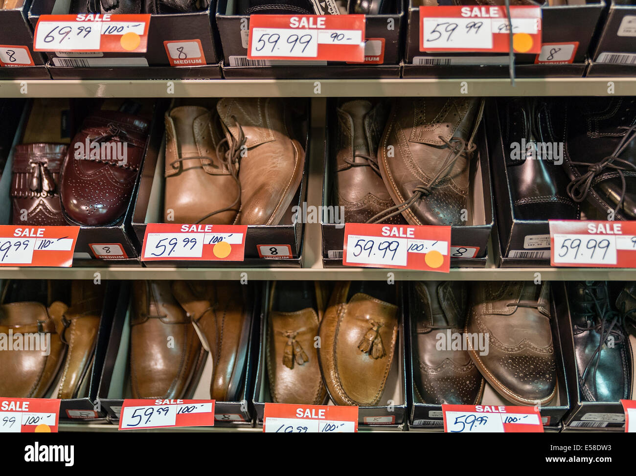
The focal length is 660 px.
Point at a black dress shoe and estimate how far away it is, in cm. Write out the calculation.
Position in the image: (534, 161)
Opposite edges: (518, 99), (549, 218)
Size in the image = sqrt((549 - 518)**2 + (218 - 99)**2) = 123 px
Actual size ~ 15.7 cm
Depth = focal length * actual size / size in the image = 660 * 15.7 / 123 = 84.2 cm
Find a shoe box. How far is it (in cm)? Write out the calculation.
Position in the image: (254, 232)
Opposite edges: (133, 208), (300, 221)
Size in the image = sqrt((300 - 133)**2 + (221 - 208)**2) = 168 px
Actual size ~ 20.6 cm
Depth = focal length * actual size / size in the image = 660 * 20.6 / 168 = 80.9 cm
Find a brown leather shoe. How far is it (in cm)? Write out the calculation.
Position in the image: (262, 157)
Opposite edges: (249, 97), (275, 223)
Size in the image = sqrt((275 - 249)**2 + (223 - 97)**2) = 129 px
Actual size ~ 16.7 cm
Depth = focal length * actual size / size in the image = 660 * 16.7 / 129 = 85.4 cm
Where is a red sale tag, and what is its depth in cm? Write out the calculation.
Position in the image: (479, 29)
Opposite edges: (420, 28), (540, 29)
Size in the image = sqrt((540 - 420)**2 + (29 - 28)**2) = 120 px
Actual size ~ 12.6 cm
Depth = focal length * actual size / size in the image = 660 * 12.6 / 120 = 69.3 cm
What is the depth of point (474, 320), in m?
0.903
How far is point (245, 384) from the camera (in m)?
0.869
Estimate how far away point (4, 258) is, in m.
0.770
